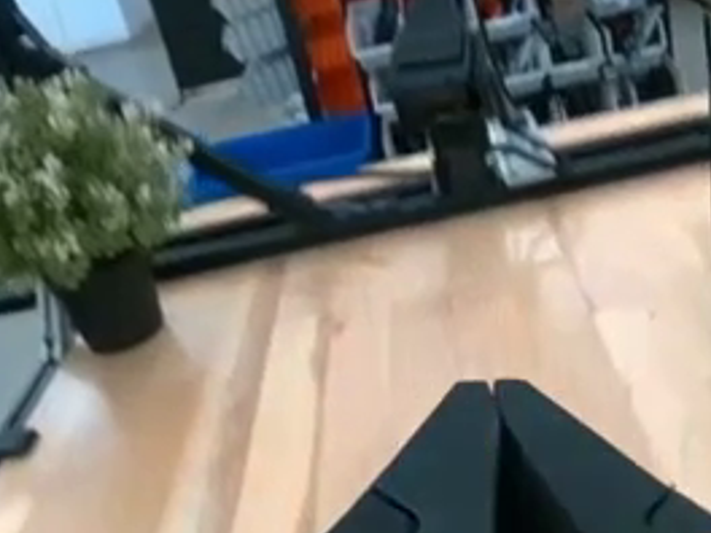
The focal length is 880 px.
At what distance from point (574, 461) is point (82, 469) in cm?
56.5

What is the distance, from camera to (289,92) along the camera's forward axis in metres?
3.157

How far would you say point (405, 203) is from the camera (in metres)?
0.818

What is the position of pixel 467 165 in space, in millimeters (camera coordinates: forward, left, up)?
(796, -103, 92)

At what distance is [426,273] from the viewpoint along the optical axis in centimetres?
72.2

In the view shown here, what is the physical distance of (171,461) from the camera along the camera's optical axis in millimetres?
574

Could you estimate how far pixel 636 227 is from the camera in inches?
27.68

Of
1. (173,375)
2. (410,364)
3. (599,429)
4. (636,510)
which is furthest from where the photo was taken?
(173,375)

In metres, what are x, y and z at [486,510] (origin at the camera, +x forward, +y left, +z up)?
(0.071, -0.011, -0.020)

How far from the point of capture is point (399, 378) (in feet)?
1.943

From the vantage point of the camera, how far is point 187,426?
0.608 metres

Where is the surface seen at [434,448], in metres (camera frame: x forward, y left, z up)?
(0.084, -0.008, -0.017)

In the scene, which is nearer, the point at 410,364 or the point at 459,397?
the point at 459,397

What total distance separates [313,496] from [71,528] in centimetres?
15.5

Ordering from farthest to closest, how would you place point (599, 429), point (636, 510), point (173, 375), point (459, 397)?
point (173, 375)
point (599, 429)
point (459, 397)
point (636, 510)

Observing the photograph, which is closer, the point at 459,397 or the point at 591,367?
the point at 459,397

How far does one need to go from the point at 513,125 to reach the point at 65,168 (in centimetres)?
44.4

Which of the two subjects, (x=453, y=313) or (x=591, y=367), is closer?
(x=591, y=367)

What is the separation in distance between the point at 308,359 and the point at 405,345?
7.3cm

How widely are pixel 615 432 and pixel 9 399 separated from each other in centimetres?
47.7

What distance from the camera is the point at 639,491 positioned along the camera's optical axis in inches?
2.87

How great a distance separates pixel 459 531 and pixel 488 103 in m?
0.743

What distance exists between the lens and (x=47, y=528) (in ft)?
1.791
